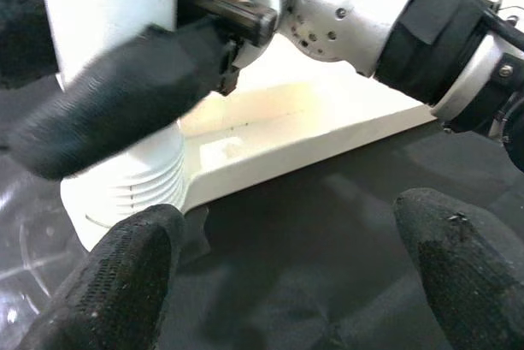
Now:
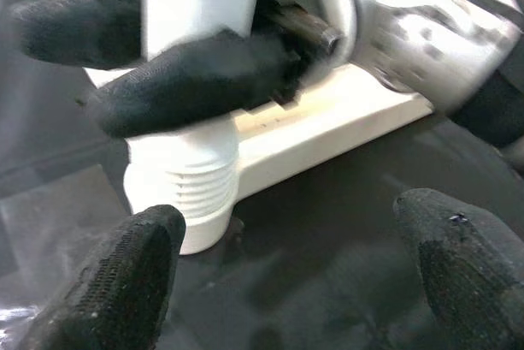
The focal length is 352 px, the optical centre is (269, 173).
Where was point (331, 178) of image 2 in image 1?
[292, 189]
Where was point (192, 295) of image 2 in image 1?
hidden
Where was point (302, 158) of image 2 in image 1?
[265, 169]
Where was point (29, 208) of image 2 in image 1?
out of view
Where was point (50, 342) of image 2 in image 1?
on the gripper
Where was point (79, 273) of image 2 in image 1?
on the gripper
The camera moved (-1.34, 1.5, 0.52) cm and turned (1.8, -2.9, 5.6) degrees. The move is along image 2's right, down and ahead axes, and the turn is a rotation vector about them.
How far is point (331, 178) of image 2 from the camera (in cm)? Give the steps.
Match in image 1: (292, 189)
Lens distortion: small
With the camera's turn undone = (292, 189) rotated by (-1.8, 2.9, -5.6) degrees = (312, 197)
Shift in x = 312 - 331 = -19 px
Pixels from centre = 312 - 269 = 43 px
Depth = (focal length * move right - pixels from centre * move ahead) / shift = (352 * (-1.34) - 43 * 0.52) / (-19) = (-471.68 - 22.36) / (-19) = -494.04 / (-19) = 26.0 cm
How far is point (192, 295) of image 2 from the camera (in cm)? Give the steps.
Match in image 1: hidden, so can't triangulate
Estimated depth: about 19.6 cm
